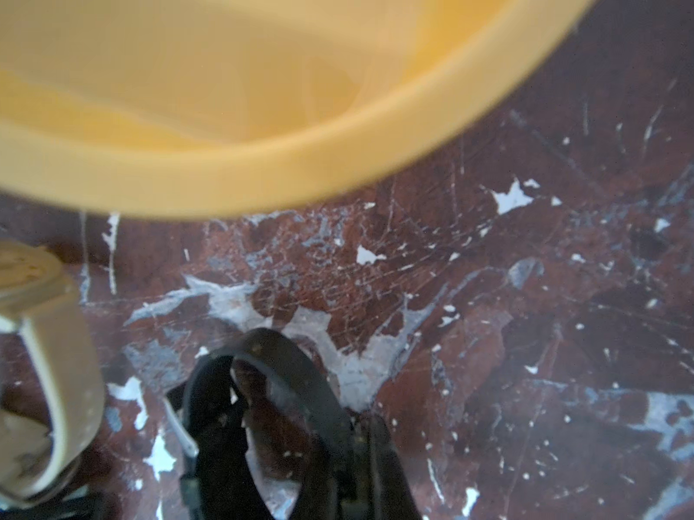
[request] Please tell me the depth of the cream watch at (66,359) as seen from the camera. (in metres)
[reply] 0.078 m
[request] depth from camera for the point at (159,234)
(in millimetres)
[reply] 93 mm
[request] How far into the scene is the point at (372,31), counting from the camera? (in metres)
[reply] 0.086 m
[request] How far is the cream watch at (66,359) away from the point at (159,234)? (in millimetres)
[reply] 39 mm
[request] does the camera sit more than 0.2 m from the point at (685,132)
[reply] No
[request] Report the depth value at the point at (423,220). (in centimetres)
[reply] 9.5 cm
